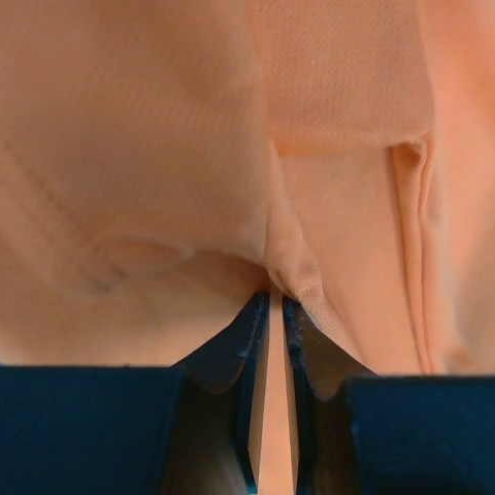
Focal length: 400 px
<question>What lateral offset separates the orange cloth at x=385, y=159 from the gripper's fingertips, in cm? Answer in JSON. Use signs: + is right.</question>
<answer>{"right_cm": 3.7}</answer>
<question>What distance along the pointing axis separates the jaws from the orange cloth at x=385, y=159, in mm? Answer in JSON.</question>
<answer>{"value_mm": 30}</answer>
